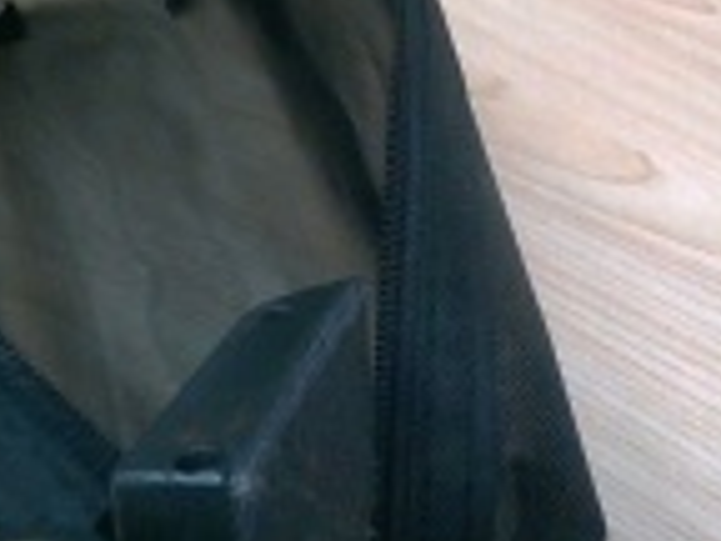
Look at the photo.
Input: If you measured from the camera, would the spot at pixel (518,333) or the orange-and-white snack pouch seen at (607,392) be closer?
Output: I don't see the orange-and-white snack pouch anywhere in the frame.
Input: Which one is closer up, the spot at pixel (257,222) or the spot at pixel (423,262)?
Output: the spot at pixel (423,262)
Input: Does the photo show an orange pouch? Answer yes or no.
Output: no
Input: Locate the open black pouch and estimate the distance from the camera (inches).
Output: (122,192), 9.3 inches
